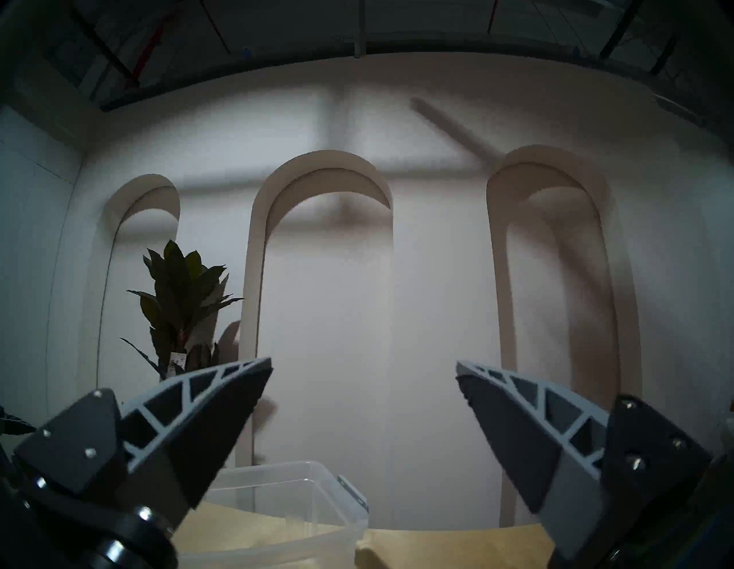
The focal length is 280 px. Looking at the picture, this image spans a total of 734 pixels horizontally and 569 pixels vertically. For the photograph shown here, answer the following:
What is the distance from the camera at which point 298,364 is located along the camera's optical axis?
1539 millimetres

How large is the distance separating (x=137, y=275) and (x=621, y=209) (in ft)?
10.27

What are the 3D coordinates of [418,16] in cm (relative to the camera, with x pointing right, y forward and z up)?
(48.1, 202.8, 231.5)

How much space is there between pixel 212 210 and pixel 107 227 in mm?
1084

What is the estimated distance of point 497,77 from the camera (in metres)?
1.64

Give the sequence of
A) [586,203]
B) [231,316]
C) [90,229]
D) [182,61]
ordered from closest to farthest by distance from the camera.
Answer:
[231,316] → [586,203] → [90,229] → [182,61]

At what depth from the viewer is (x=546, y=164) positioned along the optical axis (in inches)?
64.11

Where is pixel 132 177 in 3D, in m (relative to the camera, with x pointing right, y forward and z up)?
(-1.659, 1.750, 0.762)

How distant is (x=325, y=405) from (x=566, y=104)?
240.7cm

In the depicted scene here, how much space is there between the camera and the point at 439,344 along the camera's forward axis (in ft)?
4.29

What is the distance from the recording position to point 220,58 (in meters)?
1.86

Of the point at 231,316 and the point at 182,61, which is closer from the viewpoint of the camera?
the point at 231,316

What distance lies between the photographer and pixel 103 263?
5.920 ft

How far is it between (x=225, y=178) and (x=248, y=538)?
5.840ft

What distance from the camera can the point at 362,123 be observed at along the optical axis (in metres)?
1.63

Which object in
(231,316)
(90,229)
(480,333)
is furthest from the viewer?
(90,229)

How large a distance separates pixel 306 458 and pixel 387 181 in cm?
157.0

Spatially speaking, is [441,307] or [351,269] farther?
[351,269]

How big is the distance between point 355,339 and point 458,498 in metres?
0.92

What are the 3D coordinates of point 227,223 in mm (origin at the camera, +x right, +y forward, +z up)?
(-781, 1560, 345)

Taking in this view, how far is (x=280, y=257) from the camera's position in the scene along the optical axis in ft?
5.57

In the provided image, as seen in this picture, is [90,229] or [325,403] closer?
[325,403]

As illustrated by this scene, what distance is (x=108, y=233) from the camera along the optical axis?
6.042ft
